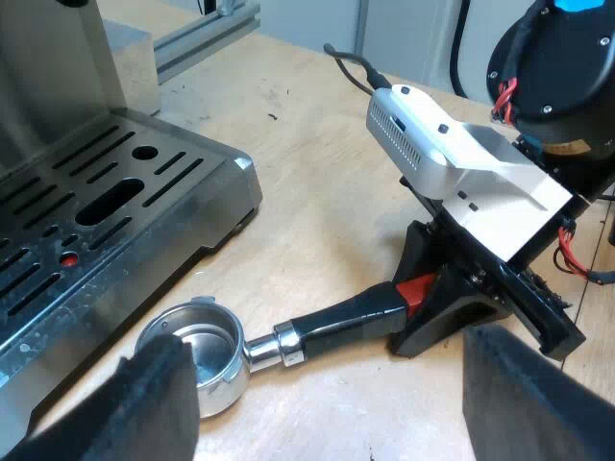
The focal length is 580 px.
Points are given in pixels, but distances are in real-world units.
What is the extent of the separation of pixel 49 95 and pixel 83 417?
1.264 ft

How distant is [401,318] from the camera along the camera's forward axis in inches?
13.92

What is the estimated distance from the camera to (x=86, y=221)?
1.258 ft

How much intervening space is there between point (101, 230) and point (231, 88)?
1.007 ft

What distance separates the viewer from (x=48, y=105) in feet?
1.363

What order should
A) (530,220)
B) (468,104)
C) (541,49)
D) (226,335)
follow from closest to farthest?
(541,49) → (530,220) → (226,335) → (468,104)

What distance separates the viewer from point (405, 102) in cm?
32.6

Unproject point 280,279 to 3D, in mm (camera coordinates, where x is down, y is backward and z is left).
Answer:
(25, -428, 26)

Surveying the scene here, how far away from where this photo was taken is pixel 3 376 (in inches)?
11.53

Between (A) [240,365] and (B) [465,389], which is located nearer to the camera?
(B) [465,389]

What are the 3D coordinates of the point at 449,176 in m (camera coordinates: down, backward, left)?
(-0.035, -0.296, -0.068)

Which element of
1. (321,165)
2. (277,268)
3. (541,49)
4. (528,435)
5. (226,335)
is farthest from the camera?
(321,165)

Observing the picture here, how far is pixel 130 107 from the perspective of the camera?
1.766ft

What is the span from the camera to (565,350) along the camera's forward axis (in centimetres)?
29.4

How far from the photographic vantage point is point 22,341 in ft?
1.003

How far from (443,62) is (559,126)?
123.7 cm

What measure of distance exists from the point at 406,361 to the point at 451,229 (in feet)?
0.322

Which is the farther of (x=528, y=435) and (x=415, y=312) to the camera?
(x=415, y=312)

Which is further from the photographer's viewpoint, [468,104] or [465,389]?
[468,104]

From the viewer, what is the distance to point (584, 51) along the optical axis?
0.259m

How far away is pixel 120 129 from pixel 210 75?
0.221 m

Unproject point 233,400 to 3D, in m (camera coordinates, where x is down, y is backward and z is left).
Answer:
(0.088, -0.332, 0.047)

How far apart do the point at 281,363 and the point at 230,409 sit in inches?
1.75
